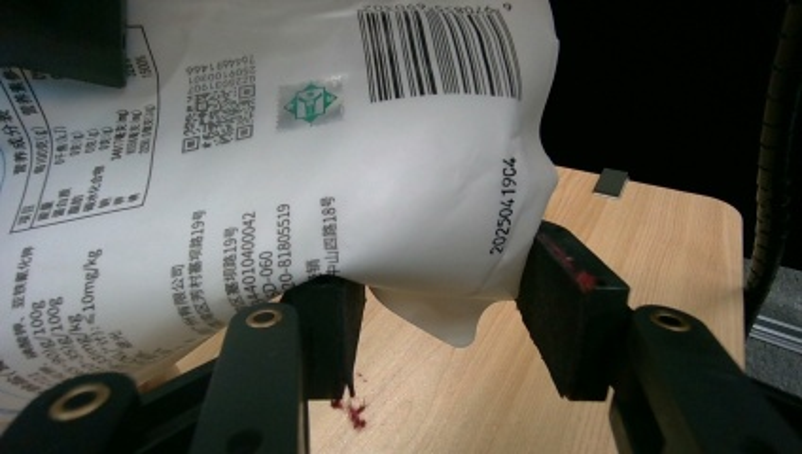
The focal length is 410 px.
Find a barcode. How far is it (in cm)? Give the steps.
Position in the image: (437, 50)
Endpoints: (366, 54), (515, 52)
Apparent size = √((515 − 366)² + (54 − 52)²) = 149 px
Actual size ≈ 2.8 cm
Depth = focal length × actual size / apparent size = 410 × 2.8 / 149 = 7.7 cm
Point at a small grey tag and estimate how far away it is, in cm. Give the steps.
Position in the image: (311, 99)
Endpoints: (278, 106), (342, 100)
Apparent size = √((342 − 278)² + (106 − 100)²) = 64 px
Actual size ≈ 1.2 cm
Depth = focal length × actual size / apparent size = 410 × 1.2 / 64 = 7.7 cm
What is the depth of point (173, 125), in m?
0.08
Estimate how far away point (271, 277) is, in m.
0.07
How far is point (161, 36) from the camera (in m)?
0.08
